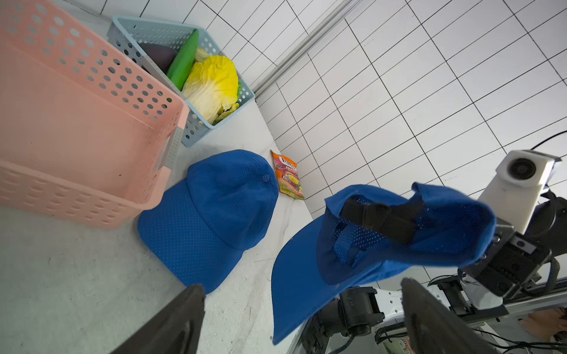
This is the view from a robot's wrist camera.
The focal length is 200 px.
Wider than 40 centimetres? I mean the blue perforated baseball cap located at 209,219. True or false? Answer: False
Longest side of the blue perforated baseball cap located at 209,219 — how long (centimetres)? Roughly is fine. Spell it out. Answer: Twenty-four centimetres
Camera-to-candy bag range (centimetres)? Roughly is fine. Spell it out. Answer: Seventy centimetres
